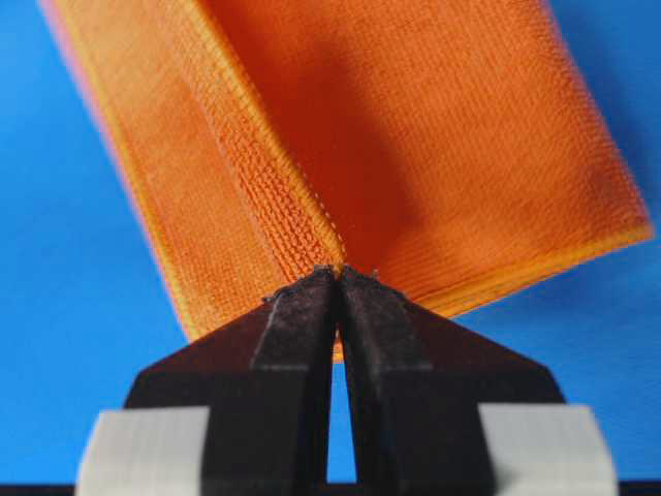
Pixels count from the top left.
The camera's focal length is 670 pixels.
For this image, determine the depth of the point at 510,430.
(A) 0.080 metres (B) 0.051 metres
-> A
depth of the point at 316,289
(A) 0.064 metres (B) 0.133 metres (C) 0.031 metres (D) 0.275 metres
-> B
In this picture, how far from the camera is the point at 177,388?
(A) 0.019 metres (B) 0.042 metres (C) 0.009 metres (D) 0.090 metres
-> D
